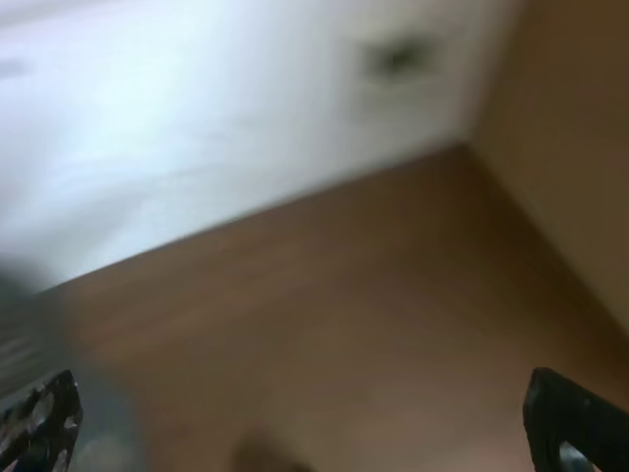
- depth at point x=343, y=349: 56 cm.
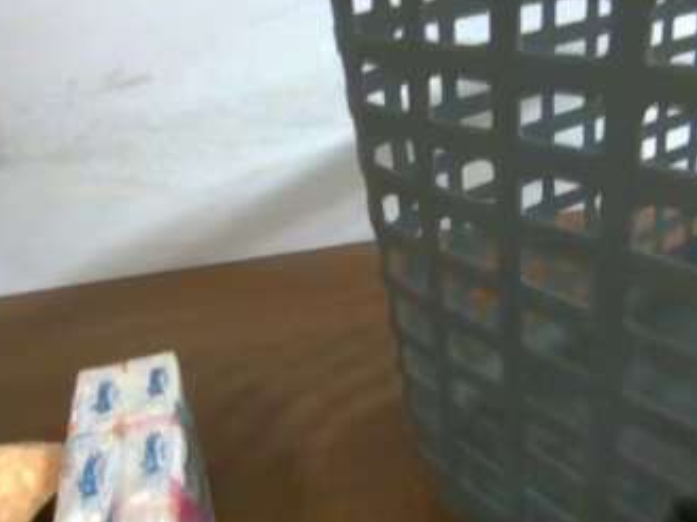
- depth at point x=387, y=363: 46 cm.
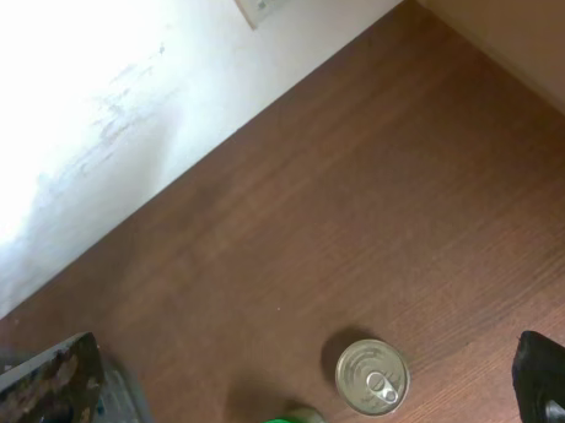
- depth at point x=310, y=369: 46 cm.
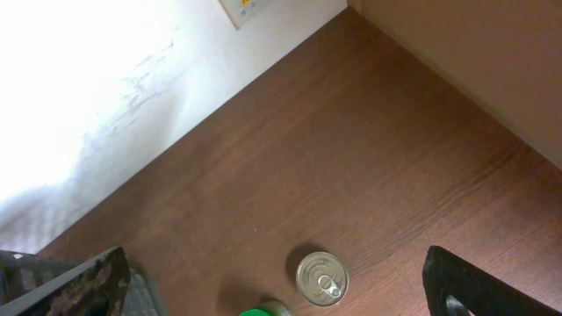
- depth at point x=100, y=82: 42 cm.
